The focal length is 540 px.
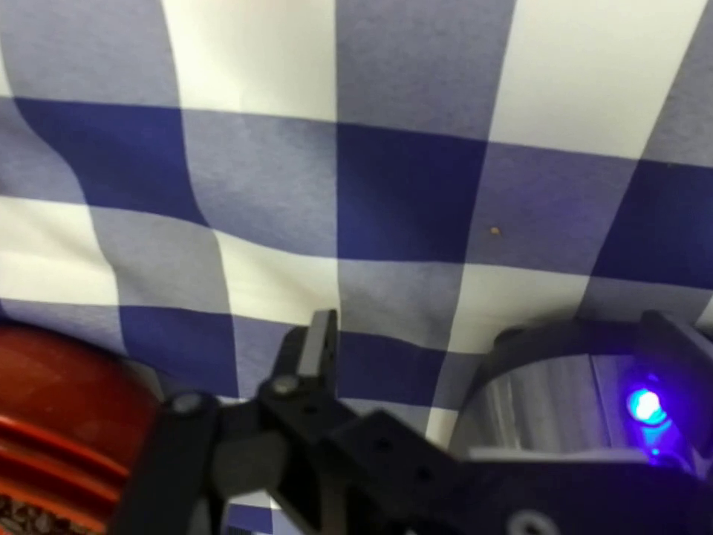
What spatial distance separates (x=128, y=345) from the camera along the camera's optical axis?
0.703 feet

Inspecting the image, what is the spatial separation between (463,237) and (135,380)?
0.486 ft

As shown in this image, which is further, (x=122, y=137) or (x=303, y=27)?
(x=122, y=137)

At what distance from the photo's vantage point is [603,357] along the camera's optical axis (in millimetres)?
159

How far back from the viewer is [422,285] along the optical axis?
0.565 feet

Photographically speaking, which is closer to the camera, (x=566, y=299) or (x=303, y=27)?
(x=303, y=27)

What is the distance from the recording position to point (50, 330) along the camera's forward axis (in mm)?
213

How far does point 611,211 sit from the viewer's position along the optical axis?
0.473 feet

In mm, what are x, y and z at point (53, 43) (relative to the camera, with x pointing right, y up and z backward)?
(-72, 54, -135)

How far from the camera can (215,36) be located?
12.8 centimetres

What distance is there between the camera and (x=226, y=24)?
0.126 metres

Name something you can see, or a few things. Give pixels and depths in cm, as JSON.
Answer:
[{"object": "blue-violet light", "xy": [645, 406], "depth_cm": 14.9}]

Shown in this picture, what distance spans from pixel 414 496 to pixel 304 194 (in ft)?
0.312

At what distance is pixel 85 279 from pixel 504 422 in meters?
0.148

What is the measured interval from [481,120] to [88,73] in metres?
0.098

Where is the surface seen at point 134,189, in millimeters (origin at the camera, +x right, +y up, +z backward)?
(-64, 23, -162)

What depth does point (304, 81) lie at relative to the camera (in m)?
0.132

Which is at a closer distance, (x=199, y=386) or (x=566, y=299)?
(x=566, y=299)
